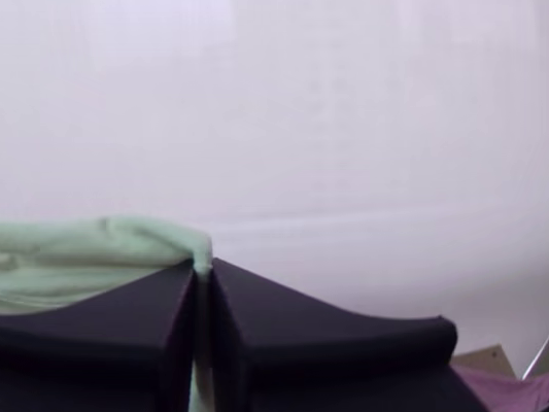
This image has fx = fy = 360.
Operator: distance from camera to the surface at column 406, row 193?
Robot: 44.9 cm
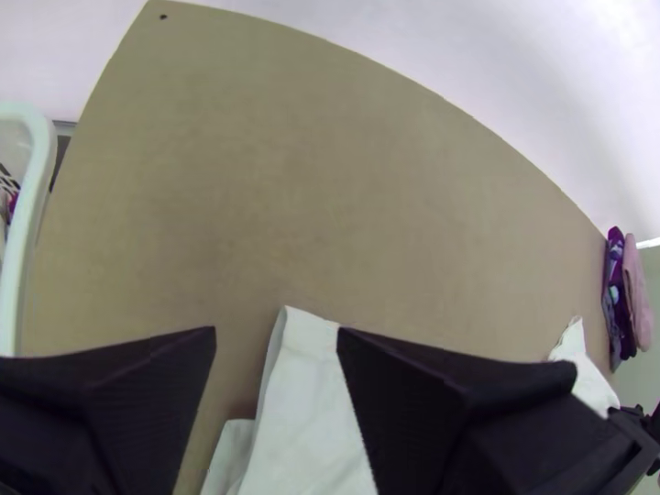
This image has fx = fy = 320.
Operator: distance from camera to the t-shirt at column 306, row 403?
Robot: 19.3 cm
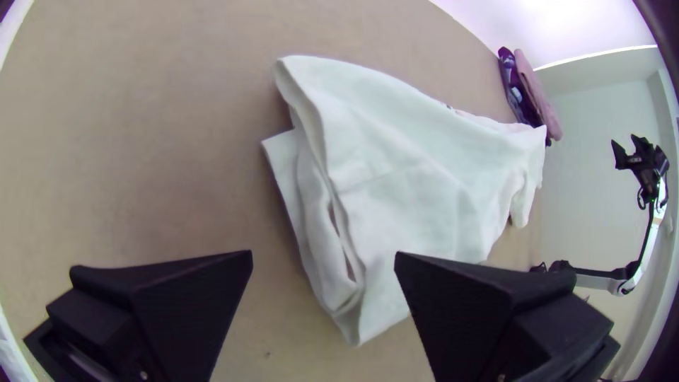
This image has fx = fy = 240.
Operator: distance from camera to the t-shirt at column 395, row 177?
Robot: 14.7 cm
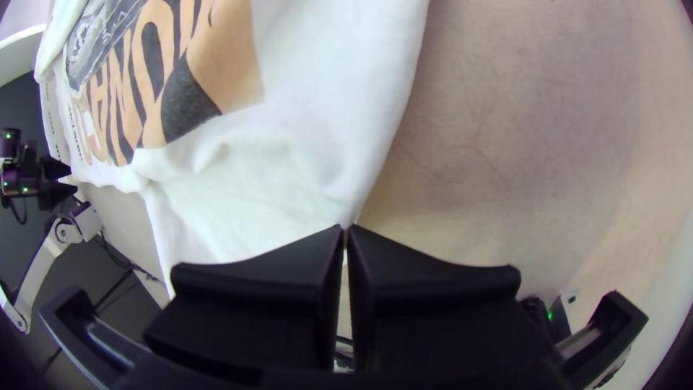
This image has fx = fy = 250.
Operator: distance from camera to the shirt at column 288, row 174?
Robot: 11.8 cm
